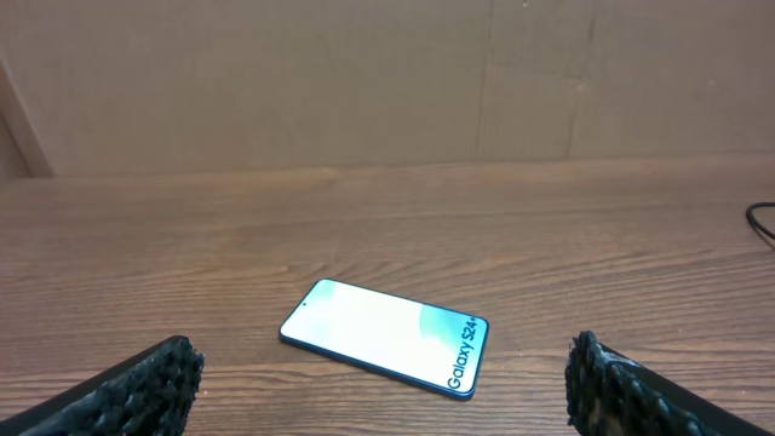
- How long does the phone measure from end to end?
- about 0.154 m
